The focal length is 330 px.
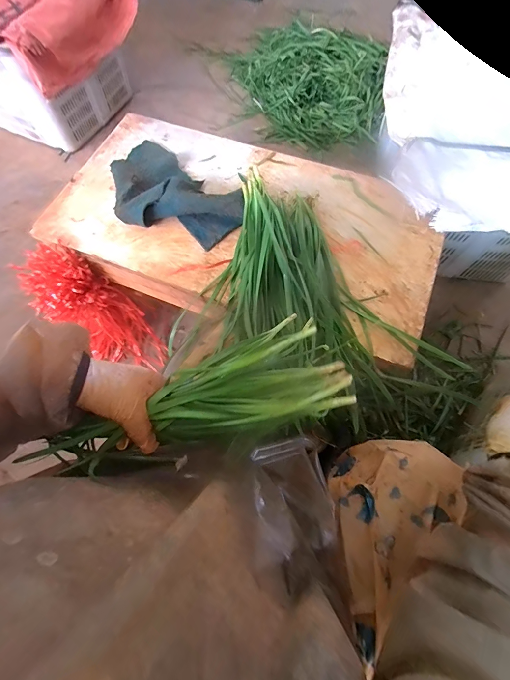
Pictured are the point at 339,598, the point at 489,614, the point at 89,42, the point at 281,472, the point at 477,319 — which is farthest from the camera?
the point at 89,42

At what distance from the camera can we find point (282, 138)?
49.96 inches

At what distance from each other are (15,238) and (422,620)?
1.386 meters

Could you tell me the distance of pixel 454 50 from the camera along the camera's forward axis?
0.770 m

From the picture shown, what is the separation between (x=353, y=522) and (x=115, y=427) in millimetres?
312

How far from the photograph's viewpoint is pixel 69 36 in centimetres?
101.8

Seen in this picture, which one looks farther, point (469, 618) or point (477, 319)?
point (477, 319)

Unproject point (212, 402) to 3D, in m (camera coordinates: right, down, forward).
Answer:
(-0.043, 0.064, 0.339)

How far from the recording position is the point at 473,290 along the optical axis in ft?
3.302

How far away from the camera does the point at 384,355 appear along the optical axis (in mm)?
559

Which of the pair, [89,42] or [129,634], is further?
[89,42]

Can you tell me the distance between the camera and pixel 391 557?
39.1 centimetres

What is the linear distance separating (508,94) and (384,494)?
89.1cm

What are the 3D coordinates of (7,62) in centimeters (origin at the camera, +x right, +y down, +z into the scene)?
(-75.7, -84.9, 101.6)

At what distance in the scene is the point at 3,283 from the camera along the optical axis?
1063 mm

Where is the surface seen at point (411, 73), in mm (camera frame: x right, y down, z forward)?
(360, -611, 762)

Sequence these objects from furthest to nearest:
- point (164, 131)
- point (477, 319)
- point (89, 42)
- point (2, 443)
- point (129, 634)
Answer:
point (89, 42)
point (477, 319)
point (164, 131)
point (2, 443)
point (129, 634)

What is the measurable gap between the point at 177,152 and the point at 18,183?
2.837 ft

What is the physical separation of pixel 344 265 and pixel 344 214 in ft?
0.432

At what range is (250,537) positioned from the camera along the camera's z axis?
1.088 feet

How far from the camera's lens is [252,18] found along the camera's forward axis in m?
1.664

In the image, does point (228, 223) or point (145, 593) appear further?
point (228, 223)

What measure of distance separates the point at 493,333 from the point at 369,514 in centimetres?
77.2
